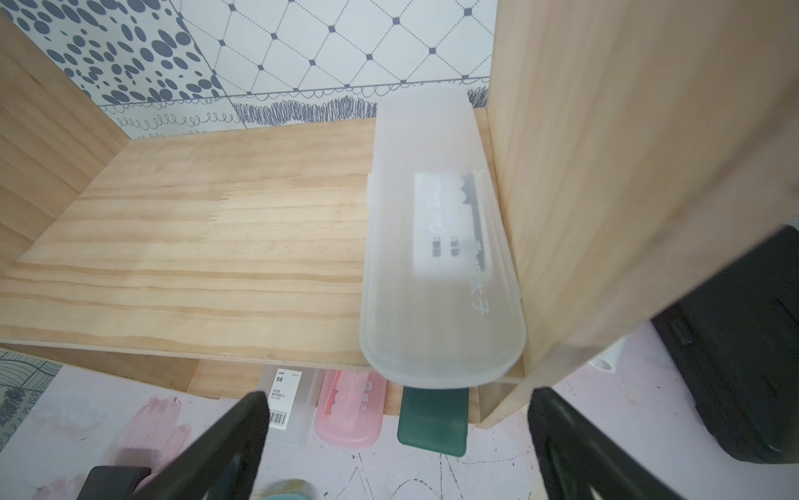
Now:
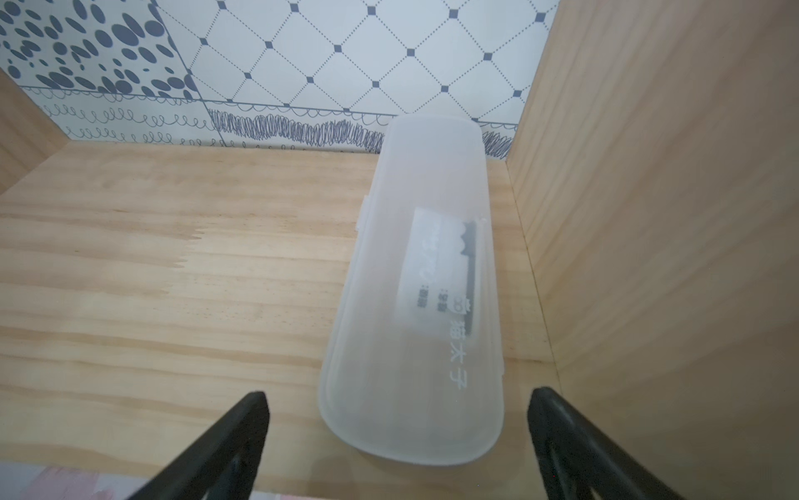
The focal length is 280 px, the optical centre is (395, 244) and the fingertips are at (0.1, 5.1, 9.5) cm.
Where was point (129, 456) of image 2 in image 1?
[186, 341]
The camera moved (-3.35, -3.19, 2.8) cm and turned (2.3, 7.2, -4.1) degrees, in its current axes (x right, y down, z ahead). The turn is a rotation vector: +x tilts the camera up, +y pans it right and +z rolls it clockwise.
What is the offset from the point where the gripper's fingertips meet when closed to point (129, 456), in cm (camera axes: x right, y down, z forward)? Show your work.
Same point in image 1: (186, 341)
Lens distortion: small
Corrected for the turn = (186, 341) rotated by (-2.3, -7.2, 4.1) degrees = (113, 347)
Parallax in y = 347 − 456 = -109 px
Pixels from centre = 347 − 244 = 103 px
Depth = (focal length × move down − pixels from centre × move ahead) / parallax = (280 × (-3.19) − 103 × 2.8) / (-109) = (-893.2 − 288.4) / (-109) = -1181.6 / (-109) = 10.8 cm
Right of the camera ≈ -10.3 cm
Down from the camera ≈ 7.7 cm
From the fingertips = (right, down, depth) − fingertips = (-10.3, 7.7, 10.8) − (0.1, 5.1, 9.5) = (-10.4, 2.6, 1.3) cm
Between the fingers? no
